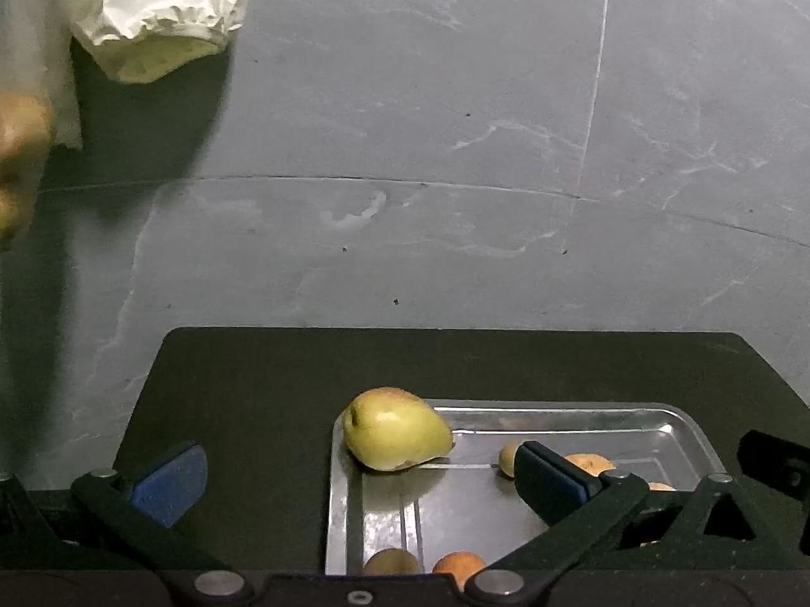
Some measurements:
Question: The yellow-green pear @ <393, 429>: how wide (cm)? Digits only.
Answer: 5.7

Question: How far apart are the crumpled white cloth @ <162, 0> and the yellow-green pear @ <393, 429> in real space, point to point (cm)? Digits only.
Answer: 29.0

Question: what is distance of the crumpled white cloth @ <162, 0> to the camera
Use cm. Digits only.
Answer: 21.4

